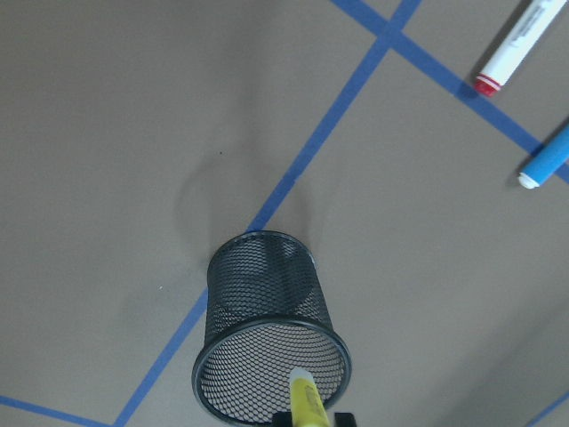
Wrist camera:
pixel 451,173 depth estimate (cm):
32.8
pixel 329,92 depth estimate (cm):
28.5
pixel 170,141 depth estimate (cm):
28.5
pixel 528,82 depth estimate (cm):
30.1
